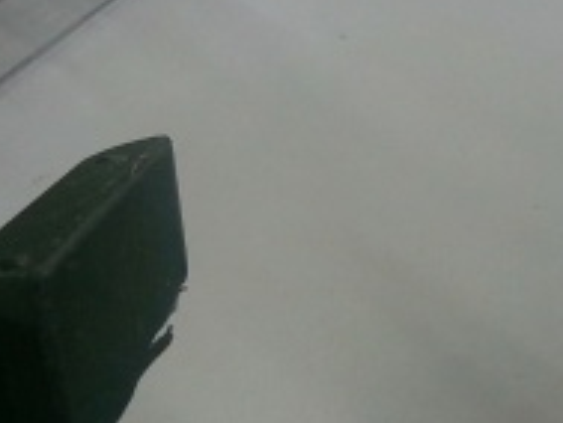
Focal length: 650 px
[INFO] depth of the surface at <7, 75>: 25.7 centimeters
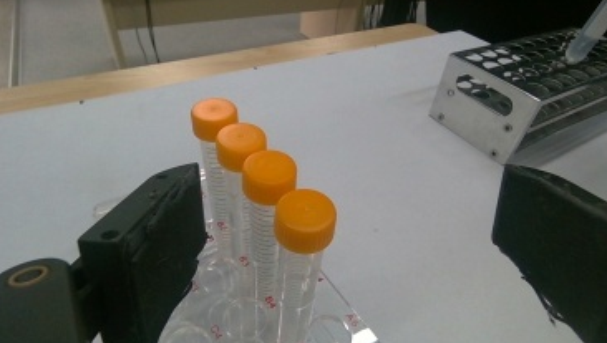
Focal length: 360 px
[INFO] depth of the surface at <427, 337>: 21.2 centimeters
